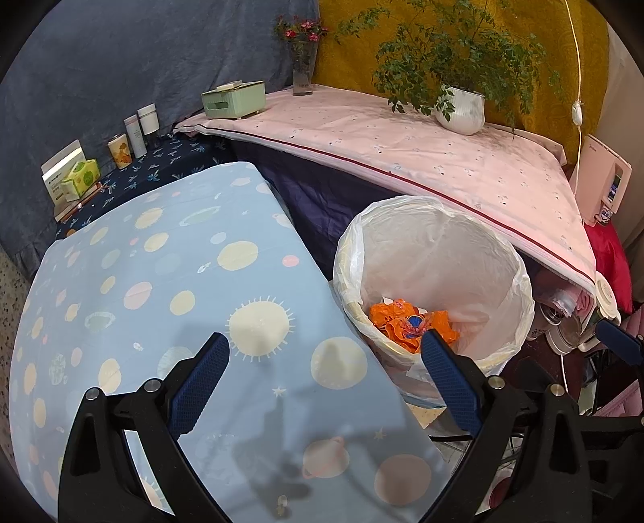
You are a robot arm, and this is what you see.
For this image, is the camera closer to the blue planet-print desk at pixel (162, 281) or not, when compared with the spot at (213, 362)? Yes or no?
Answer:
no
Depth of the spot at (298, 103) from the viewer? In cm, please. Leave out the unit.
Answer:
80.4
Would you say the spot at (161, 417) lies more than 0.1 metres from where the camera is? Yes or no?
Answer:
no
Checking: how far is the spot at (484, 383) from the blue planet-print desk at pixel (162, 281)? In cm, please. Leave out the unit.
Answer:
33.6
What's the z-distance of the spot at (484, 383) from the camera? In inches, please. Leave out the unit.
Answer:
2.4
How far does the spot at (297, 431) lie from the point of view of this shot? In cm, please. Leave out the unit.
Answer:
16.3
